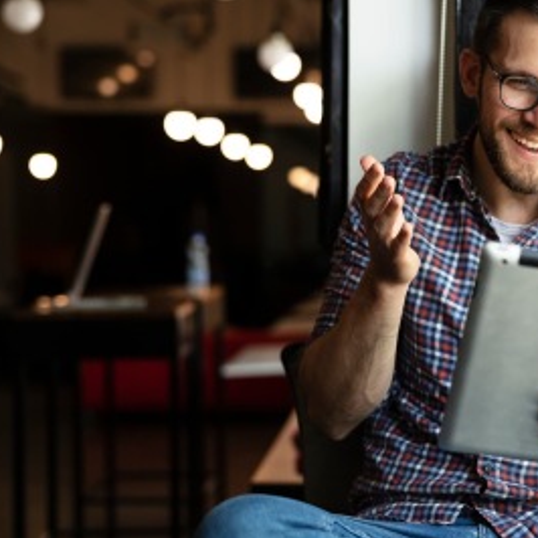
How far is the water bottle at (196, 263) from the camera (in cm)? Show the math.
Endpoints: (198, 231), (198, 289)
Physical size ≈ 28.2 cm
Size in the image = 289 - 231 = 58 px
Focal length ≈ 1270 px
Depth = focal length * physical size / size in the image = 1270 * 28.2 / 58 = 617.5 cm
